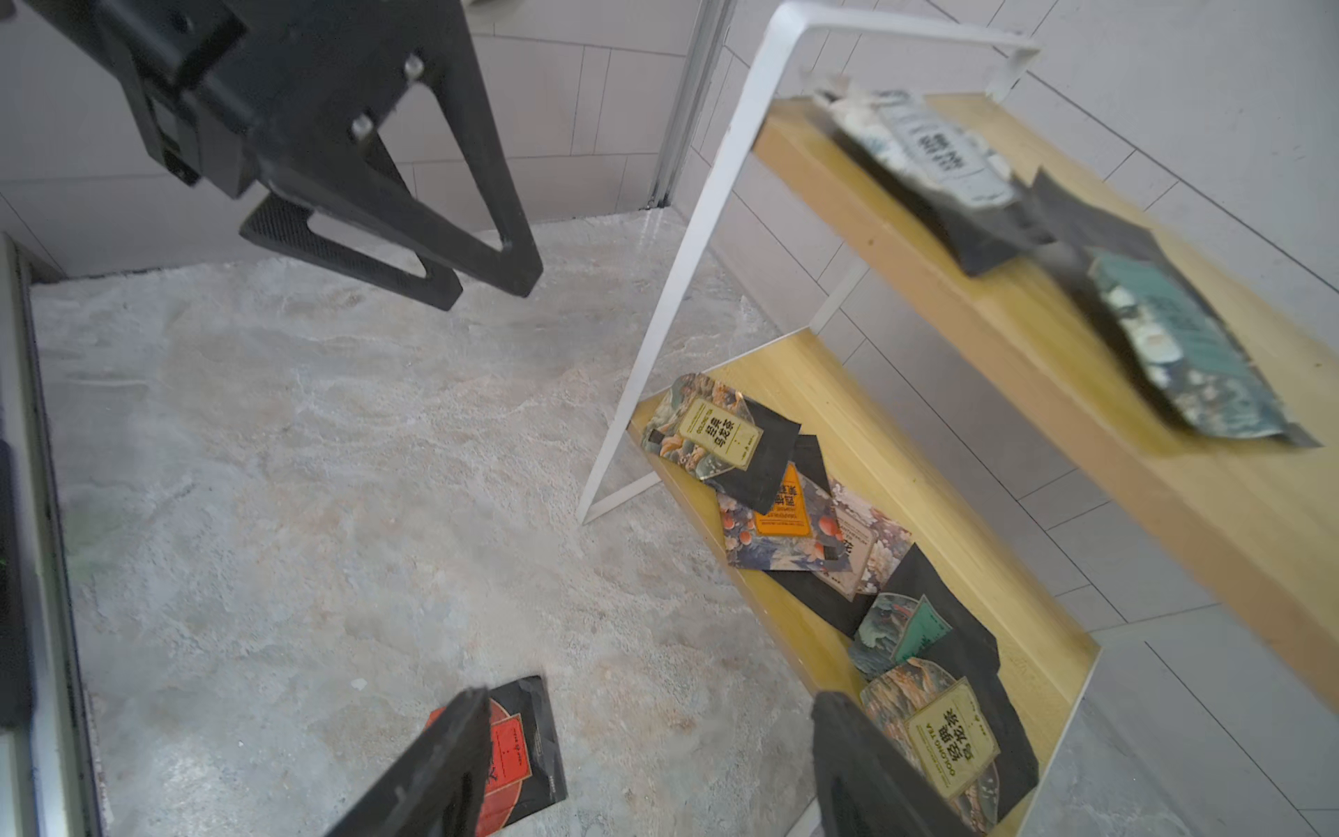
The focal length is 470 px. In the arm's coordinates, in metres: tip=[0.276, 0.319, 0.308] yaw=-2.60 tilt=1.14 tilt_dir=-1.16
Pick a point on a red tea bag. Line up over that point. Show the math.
Red tea bag: at (526, 745)
Going straight down, the gripper lands at: (534, 794)
Gap right in the picture ≈ -0.010 m
Gap up in the picture ≈ 0.026 m
Picture right, in the arm's axes = (cos(yaw), sin(yaw)) = (cos(-2.60), sin(-2.60)) = (-0.857, -0.516)
Picture up, in the arm's axes = (-sin(yaw), cos(yaw)) = (0.516, -0.857)
Move = gap right × picture right + gap up × picture up = -0.010 × (-0.857, -0.516) + 0.026 × (0.516, -0.857) = (0.022, -0.017) m
New position = tip + move = (0.276, 0.319) + (0.022, -0.017) = (0.298, 0.302) m
Distance to move = √(0.022² + (-0.017)²) = 0.028 m
Lined up to begin with (within 0.02 m)? 0.028 ≥ 0.02, so no
